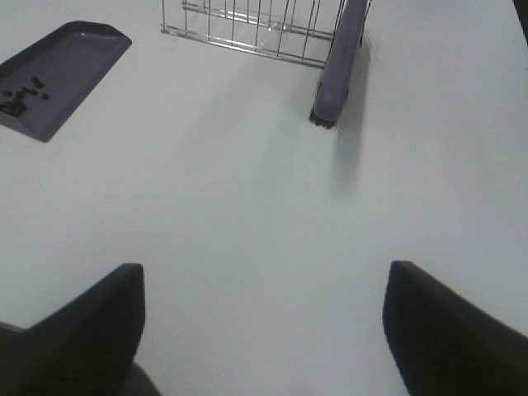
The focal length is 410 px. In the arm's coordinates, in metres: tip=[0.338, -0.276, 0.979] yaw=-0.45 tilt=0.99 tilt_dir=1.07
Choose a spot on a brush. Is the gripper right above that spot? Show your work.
Brush: at (338, 67)
Spot straight below the gripper: below the image
Gap right in the image ≈ 0.095 m
Gap up in the image ≈ 0.305 m
Image right, in the arm's axes = (cos(yaw), sin(yaw)) = (cos(-0.45), sin(-0.45)) = (0.900, -0.435)
Image up, in the arm's axes = (-sin(yaw), cos(yaw)) = (0.435, 0.900)
Move = gap right * image right + gap up * image up = 0.095 * (0.900, -0.435) + 0.305 * (0.435, 0.900) = (0.218, 0.233) m
New position = tip + move = (0.338, -0.276) + (0.218, 0.233) = (0.556, -0.043) m
Length of the move = sqrt(0.218^2 + 0.233^2) = 0.319 m
Lined up (within 0.02 m)? 0.319 >= 0.02, so no
